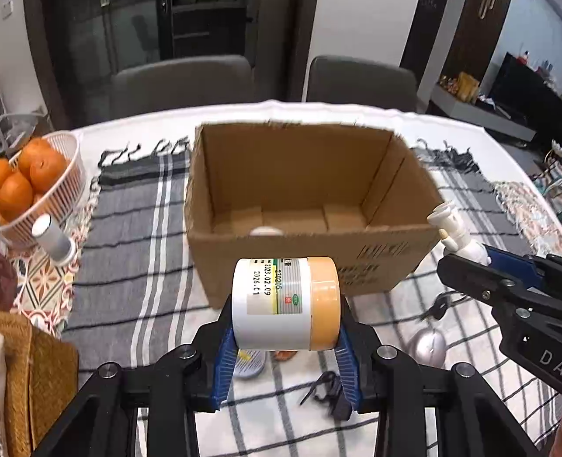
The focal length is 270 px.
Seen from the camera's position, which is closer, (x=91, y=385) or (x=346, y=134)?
(x=91, y=385)

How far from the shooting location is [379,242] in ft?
0.684

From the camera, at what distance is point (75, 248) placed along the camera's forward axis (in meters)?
0.321

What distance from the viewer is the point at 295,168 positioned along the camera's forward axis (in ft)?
1.071

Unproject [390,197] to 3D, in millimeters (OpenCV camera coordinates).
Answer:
(141, -40, 325)

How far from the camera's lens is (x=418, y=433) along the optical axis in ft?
0.141

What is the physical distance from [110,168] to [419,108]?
302.6 centimetres

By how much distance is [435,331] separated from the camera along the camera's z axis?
27.2cm

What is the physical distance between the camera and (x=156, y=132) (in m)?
0.512

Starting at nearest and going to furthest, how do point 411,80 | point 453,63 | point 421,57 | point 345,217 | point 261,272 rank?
point 261,272, point 345,217, point 411,80, point 453,63, point 421,57

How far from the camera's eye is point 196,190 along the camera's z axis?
0.228 m

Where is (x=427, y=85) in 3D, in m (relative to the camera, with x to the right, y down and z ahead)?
(1.623, -1.612, 2.363)

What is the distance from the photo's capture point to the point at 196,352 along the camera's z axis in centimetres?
7.7

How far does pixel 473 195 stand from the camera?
48.4 centimetres

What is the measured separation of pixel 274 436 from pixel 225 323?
0.217 metres

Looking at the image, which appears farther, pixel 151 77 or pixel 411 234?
pixel 151 77

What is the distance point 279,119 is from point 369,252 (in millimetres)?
442

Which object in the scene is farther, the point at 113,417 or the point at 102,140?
the point at 102,140

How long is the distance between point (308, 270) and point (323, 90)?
697 mm

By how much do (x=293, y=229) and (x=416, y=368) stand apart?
30.9cm

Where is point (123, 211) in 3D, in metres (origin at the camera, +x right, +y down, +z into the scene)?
(-0.251, -0.029, 0.374)

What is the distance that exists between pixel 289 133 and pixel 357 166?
0.353ft

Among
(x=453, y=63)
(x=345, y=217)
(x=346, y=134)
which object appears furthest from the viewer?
(x=453, y=63)
